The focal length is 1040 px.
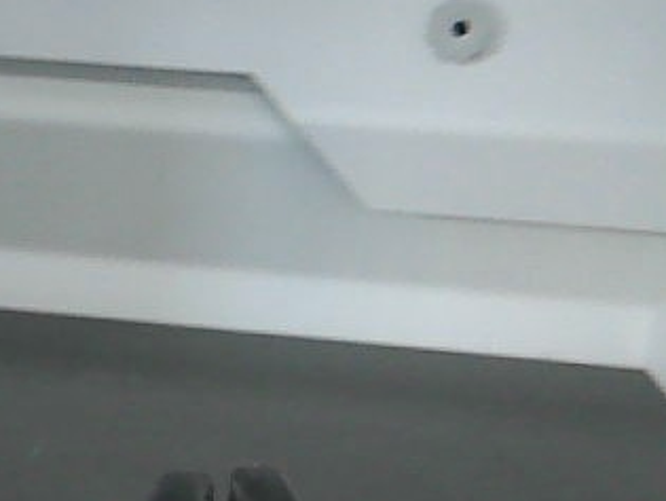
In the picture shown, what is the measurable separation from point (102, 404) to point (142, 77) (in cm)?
30.3

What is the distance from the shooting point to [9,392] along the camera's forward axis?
76.6 centimetres

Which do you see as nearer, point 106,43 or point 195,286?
point 106,43

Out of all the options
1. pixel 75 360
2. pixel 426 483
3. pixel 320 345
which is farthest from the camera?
pixel 320 345

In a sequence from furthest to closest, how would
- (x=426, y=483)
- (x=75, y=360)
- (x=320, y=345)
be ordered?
(x=320, y=345), (x=75, y=360), (x=426, y=483)

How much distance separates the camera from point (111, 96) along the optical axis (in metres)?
0.91

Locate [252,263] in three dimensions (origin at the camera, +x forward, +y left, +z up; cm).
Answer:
(94.9, 7.2, -1.2)

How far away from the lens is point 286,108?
2.928 ft

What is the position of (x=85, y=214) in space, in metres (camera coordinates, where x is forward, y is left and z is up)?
(0.940, 0.225, 0.033)

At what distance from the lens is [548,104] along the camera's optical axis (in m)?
0.89

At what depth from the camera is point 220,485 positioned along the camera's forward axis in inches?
25.80

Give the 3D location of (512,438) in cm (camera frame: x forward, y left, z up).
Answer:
(78.0, -13.1, -13.9)

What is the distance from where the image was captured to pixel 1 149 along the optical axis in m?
0.93

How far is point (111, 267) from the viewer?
953mm

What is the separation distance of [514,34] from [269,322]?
328 millimetres

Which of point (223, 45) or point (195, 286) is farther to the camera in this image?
point (195, 286)

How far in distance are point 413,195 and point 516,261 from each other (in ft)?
0.37

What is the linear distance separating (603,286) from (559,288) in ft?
0.12

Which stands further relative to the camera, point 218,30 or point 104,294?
point 104,294

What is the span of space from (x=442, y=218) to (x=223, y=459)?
0.34 meters

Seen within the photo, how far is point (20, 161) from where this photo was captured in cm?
92.7

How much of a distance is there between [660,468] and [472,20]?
1.240 feet

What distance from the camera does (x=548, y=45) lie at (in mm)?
879
